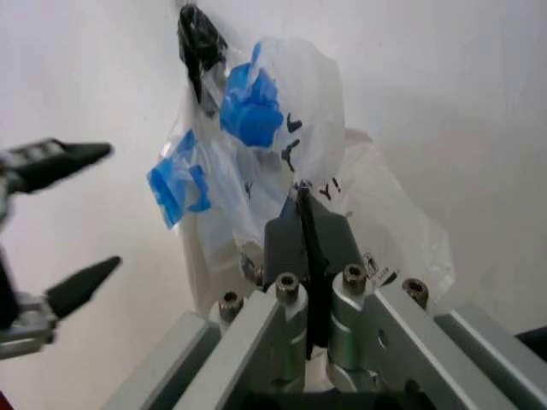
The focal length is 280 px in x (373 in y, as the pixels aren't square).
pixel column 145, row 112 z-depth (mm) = 454
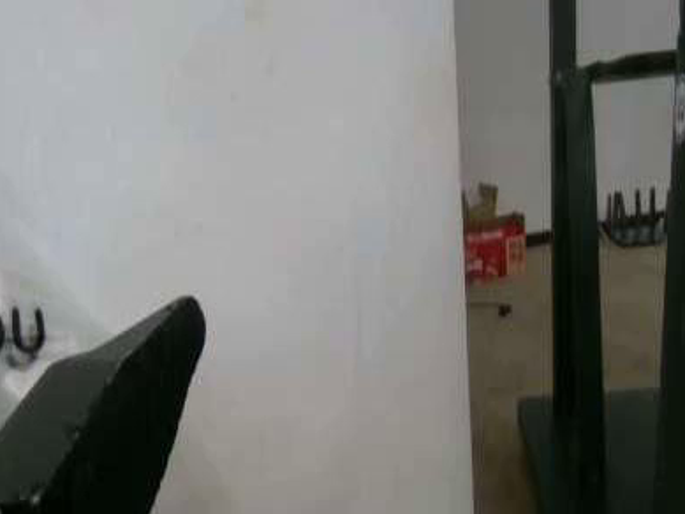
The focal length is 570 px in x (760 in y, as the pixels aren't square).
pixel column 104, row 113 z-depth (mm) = 515
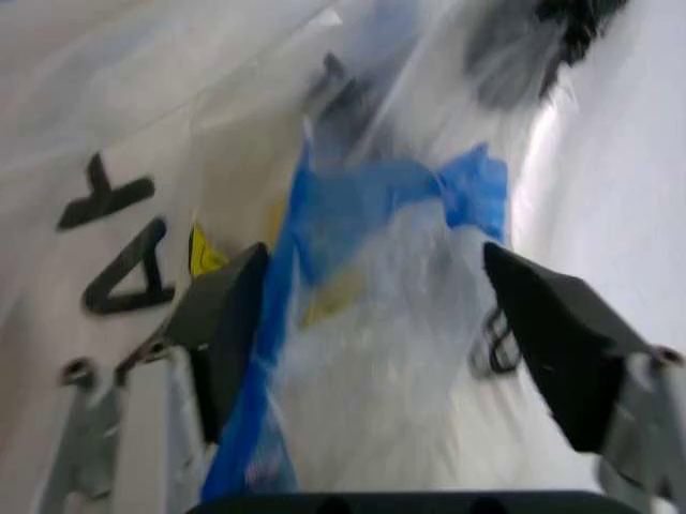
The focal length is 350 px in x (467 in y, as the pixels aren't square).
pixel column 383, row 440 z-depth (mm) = 205
